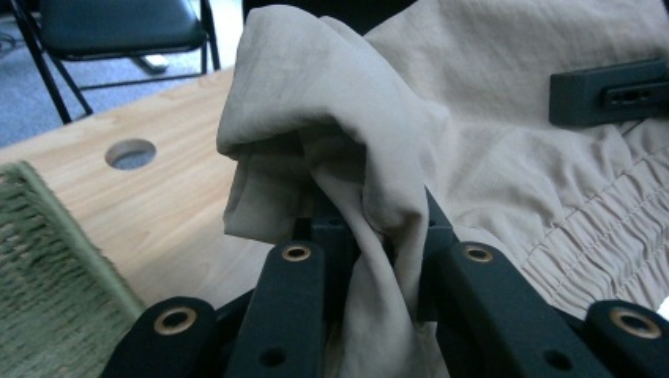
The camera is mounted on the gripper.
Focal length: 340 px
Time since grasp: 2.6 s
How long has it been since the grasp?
2.6 seconds
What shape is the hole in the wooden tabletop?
The hole in the tabletop is round.
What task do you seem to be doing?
You seem to be handling a garment, perhaps to fold or arrange it.
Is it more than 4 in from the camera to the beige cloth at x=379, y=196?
no
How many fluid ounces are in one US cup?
8 fluid ounces
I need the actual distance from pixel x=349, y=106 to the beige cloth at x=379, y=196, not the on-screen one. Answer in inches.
0.9 in
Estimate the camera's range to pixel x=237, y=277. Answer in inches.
11.6 in
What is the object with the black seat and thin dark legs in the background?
A chair
